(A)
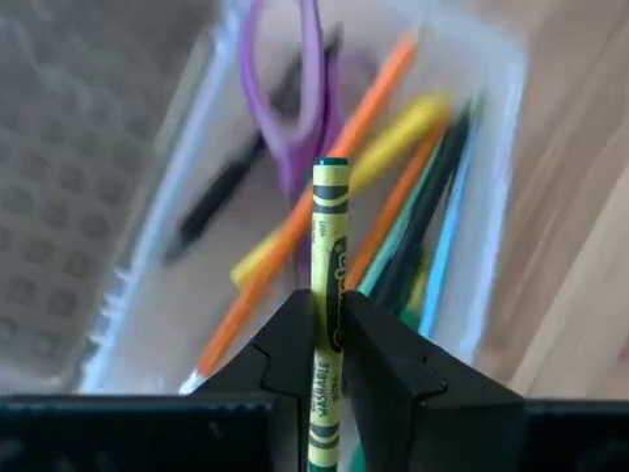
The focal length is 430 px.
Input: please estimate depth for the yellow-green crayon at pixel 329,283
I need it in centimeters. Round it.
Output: 10 centimetres.
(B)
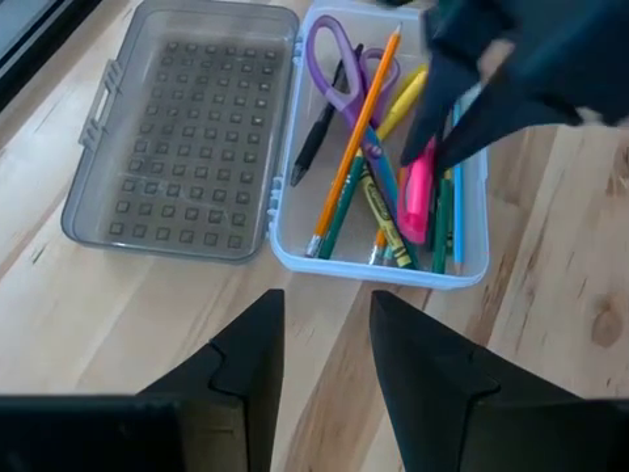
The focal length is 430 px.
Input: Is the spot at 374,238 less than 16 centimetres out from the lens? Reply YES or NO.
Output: NO
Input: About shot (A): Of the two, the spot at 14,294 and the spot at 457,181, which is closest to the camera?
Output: I'd say the spot at 14,294.
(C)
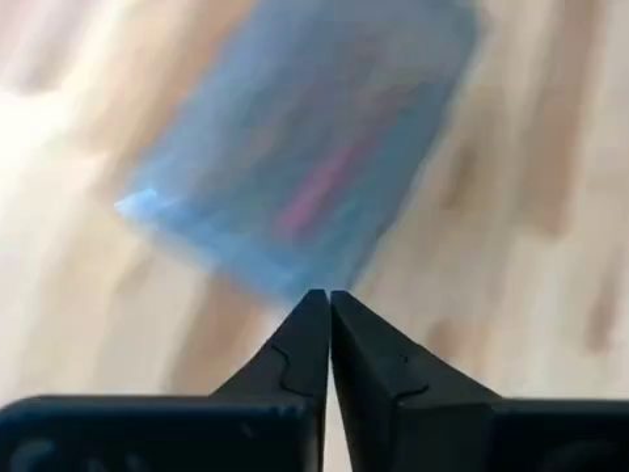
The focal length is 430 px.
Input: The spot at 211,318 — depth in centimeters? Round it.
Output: I'd estimate 23 centimetres.
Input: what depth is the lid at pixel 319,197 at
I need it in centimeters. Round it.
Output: Looks like 23 centimetres.
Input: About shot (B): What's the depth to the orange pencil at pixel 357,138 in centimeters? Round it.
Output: Estimated at 30 centimetres.
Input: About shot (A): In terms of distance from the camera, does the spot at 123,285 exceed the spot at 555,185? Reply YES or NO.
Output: NO
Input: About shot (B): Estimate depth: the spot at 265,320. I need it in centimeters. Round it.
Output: I'd estimate 8 centimetres.
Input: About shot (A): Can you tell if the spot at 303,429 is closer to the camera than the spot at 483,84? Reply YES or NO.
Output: YES
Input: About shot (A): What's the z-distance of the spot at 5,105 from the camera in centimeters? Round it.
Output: 18 centimetres.
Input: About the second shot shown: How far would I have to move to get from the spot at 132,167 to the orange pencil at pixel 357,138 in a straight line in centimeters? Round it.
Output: That's roughly 17 centimetres.
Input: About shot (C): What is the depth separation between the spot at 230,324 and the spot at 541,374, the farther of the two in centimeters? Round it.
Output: Just about 4 centimetres.
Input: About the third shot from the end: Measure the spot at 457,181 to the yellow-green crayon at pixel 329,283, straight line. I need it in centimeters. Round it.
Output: Around 14 centimetres, point to point.
